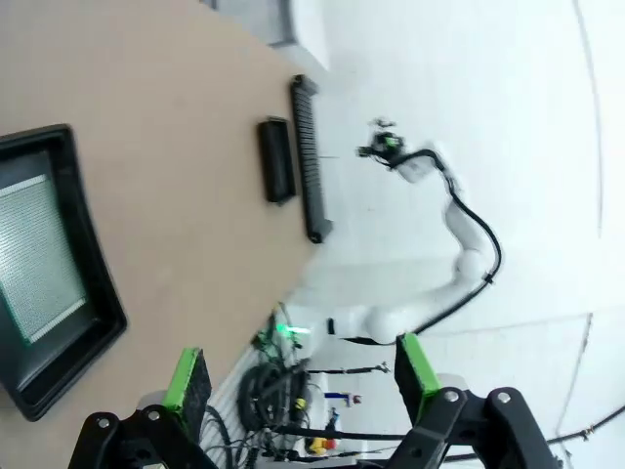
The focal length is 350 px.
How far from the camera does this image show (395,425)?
2.481 metres

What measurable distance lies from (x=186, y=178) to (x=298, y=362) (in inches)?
36.51

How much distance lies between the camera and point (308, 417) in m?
1.145

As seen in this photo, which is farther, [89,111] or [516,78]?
[516,78]

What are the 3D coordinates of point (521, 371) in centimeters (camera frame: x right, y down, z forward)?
(151.6, 95.5, 209.9)

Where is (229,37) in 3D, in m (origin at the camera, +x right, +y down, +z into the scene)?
(-0.152, -0.371, 0.565)

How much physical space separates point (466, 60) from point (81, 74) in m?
2.031

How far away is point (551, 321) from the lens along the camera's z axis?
1.954 metres

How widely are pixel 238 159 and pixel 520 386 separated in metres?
2.580

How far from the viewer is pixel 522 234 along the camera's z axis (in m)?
1.855

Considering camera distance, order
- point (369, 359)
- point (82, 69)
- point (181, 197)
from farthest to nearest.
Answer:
point (369, 359) > point (181, 197) > point (82, 69)

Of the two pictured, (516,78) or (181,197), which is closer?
(181,197)

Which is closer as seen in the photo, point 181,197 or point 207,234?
point 181,197

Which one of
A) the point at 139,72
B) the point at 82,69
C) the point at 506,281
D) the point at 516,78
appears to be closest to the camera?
the point at 82,69

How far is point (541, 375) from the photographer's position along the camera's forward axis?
2.069 meters

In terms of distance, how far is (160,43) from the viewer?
0.378 metres

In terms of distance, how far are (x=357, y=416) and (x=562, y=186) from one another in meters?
2.222

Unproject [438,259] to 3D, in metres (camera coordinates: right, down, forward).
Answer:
(0.777, 0.124, 2.052)

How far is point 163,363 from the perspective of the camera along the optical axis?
0.371 m

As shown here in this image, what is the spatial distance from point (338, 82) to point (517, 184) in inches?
47.97

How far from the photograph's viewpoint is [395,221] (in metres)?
2.071

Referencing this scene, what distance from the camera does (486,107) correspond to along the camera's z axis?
5.758 ft

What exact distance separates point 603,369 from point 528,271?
4.056 feet
